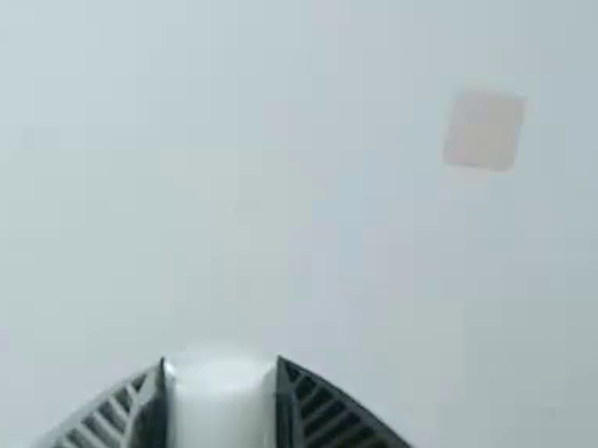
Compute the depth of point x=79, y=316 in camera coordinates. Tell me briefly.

In camera coordinates, point x=79, y=316 has a depth of 22.7in.

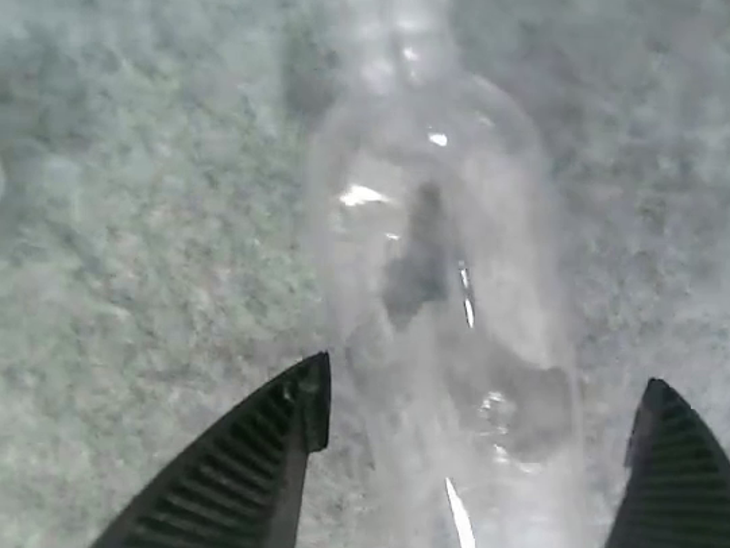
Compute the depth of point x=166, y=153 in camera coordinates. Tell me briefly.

In camera coordinates, point x=166, y=153 has a depth of 5.1in.

